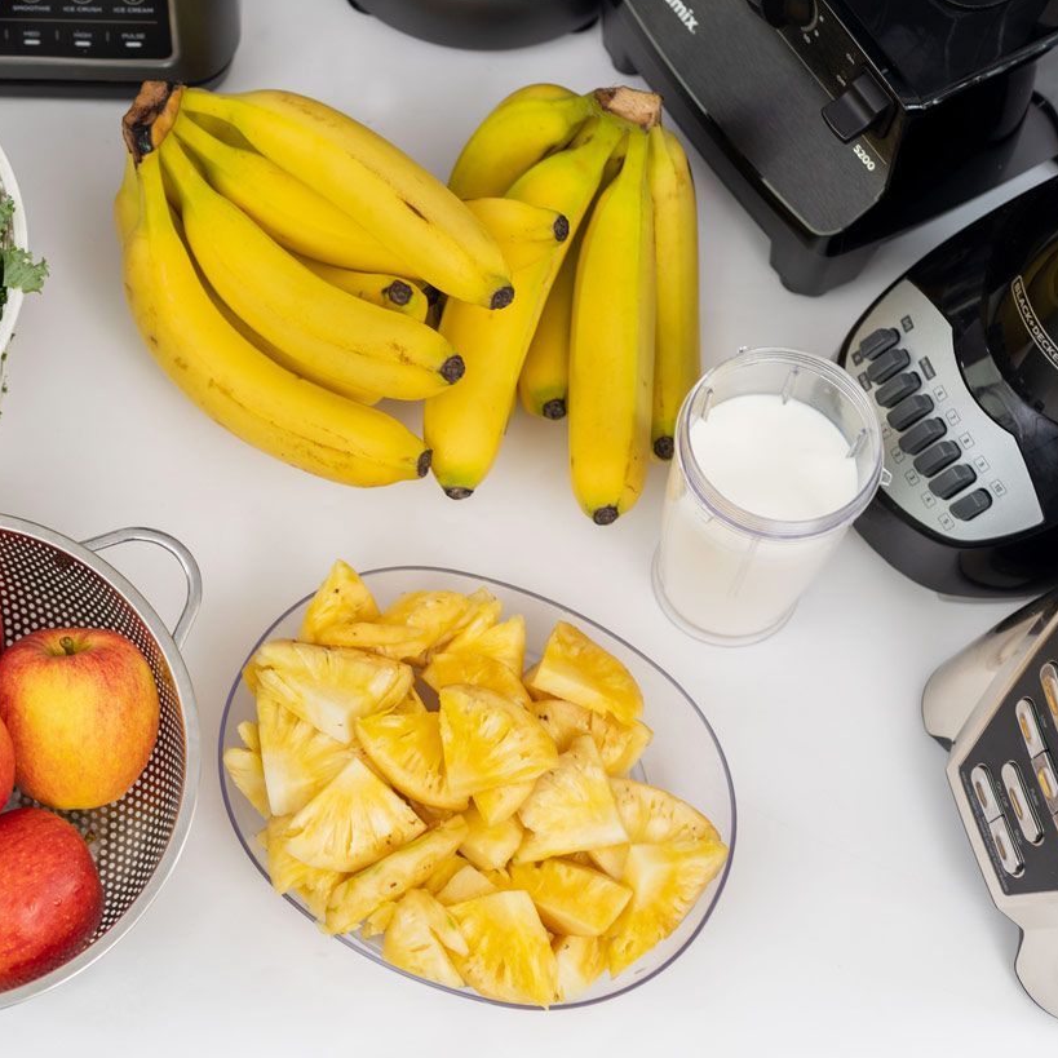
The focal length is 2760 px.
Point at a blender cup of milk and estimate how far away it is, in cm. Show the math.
Pixel: (762, 488)
Edge pixels: (700, 636), (817, 358)
Apparent size = √((817 − 700)² + (636 − 358)²) = 302 px
Actual size ≈ 13.2 cm
Distance = focal length × actual size / apparent size = 2760 × 13.2 / 302 = 120.6 cm
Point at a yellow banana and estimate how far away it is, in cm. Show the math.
Pixel: (614, 344)
Edge pixels: (602, 522), (637, 131)
Apparent size = √((637 − 602)² + (522 − 131)²) = 393 px
Actual size ≈ 17.8 cm
Distance = focal length × actual size / apparent size = 2760 × 17.8 / 393 = 125.0 cm
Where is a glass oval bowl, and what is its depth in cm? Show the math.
Pixel: (658, 766)
Edge pixels: (239, 673), (731, 813)
Apparent size = √((731 − 239)² + (813 − 673)²) = 512 px
Actual size ≈ 22.6 cm
Distance = focal length × actual size / apparent size = 2760 × 22.6 / 512 = 121.8 cm
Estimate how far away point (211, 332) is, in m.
1.253
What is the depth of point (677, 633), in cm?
126.5
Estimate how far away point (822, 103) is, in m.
1.256
